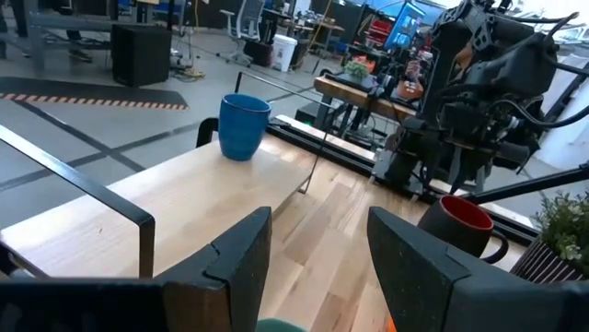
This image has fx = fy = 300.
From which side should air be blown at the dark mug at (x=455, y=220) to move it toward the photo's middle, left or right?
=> Right
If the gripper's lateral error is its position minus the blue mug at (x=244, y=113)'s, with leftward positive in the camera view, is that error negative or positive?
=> Negative
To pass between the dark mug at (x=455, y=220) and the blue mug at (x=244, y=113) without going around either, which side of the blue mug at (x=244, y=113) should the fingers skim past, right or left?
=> Right
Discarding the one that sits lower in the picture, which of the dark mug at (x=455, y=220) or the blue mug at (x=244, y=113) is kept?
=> The blue mug
